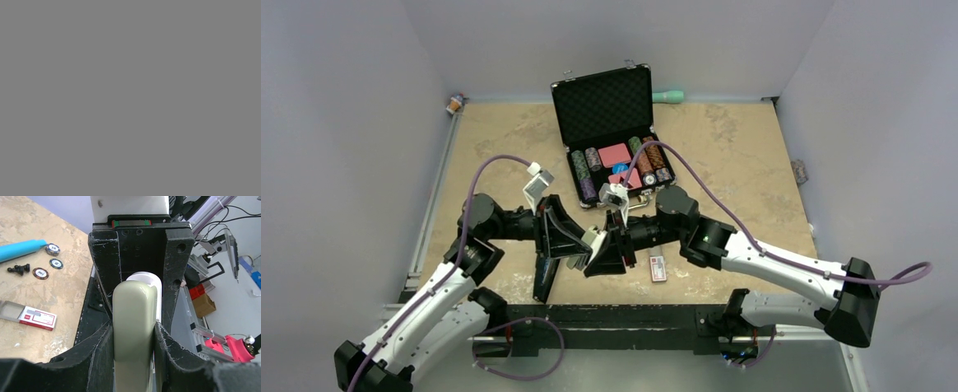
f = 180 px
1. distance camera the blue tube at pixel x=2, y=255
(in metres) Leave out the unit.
0.424
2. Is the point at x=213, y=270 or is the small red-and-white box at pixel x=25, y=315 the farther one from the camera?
point at x=213, y=270
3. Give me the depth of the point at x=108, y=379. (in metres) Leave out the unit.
0.111
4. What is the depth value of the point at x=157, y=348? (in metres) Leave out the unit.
0.102
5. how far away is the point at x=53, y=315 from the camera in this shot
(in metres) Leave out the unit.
0.429
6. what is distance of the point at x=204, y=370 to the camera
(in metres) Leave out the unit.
0.037
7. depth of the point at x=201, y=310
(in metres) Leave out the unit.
2.693
